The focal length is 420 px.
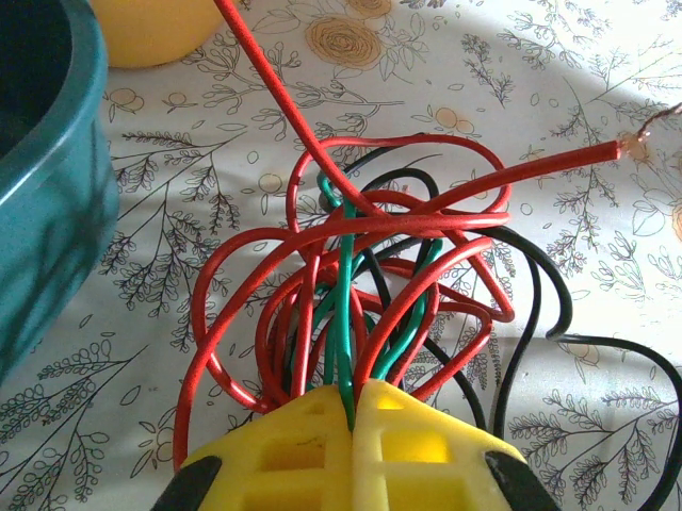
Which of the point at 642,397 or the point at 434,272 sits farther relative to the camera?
the point at 642,397

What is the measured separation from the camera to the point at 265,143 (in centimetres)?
16.8

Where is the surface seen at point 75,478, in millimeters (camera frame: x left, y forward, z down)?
(70, 106, 58)

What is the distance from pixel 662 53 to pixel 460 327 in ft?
0.841

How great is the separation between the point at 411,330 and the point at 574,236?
0.364 feet

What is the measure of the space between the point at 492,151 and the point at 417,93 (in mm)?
46

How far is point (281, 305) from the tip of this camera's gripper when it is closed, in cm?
4.4

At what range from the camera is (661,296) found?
0.575 ft

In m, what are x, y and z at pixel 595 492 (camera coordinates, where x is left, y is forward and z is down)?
(-0.081, 0.132, 0.076)

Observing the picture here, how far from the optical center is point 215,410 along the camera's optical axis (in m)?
0.121

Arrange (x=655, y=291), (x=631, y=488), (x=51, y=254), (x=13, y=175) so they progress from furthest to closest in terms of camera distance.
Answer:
(x=655, y=291) > (x=631, y=488) > (x=51, y=254) > (x=13, y=175)

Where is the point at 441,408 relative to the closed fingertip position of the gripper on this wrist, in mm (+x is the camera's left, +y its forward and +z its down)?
(-30, 41, 15)

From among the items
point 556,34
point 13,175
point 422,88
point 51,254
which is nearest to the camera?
point 13,175

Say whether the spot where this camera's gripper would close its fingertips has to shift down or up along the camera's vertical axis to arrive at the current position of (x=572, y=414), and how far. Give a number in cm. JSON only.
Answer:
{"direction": "down", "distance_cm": 2.1}

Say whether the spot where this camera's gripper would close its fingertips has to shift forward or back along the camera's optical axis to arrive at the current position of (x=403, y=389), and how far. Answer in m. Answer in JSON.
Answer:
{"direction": "forward", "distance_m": 0.041}

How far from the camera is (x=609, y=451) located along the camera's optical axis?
0.457 ft

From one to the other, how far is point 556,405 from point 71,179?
0.161 metres

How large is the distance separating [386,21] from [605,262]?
163 mm

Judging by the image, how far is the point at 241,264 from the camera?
142 millimetres

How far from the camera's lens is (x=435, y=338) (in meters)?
0.145

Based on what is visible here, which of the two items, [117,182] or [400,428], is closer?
[400,428]

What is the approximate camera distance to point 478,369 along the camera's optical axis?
0.470 ft

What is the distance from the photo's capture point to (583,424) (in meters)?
0.142

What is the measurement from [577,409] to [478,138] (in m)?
0.122

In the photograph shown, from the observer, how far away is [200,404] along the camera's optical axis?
0.121 metres

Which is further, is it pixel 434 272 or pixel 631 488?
pixel 631 488

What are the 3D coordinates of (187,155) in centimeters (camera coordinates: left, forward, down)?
(6.0, 15.8, -3.8)
